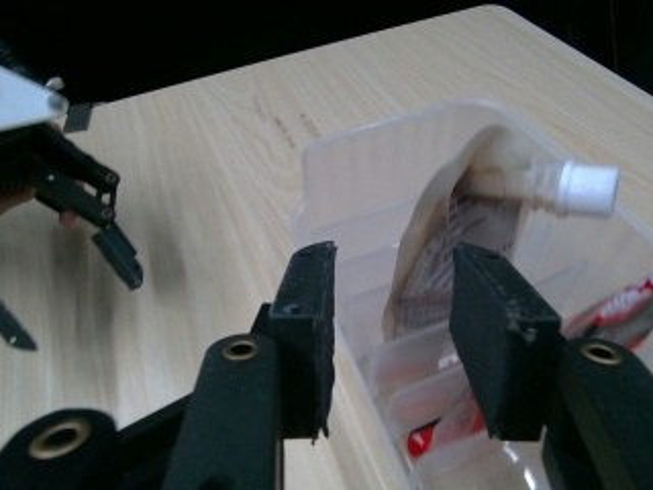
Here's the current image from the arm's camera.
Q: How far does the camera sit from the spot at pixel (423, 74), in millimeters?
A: Approximately 463 millimeters
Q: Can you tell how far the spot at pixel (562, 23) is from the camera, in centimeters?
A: Approximately 127.0 centimeters
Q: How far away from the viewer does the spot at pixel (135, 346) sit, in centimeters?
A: Approximately 28.5 centimeters
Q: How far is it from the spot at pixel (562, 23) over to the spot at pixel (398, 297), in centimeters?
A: Approximately 144.6 centimeters
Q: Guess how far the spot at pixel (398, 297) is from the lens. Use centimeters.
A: Approximately 18.2 centimeters
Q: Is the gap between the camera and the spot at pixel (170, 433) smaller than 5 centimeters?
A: No
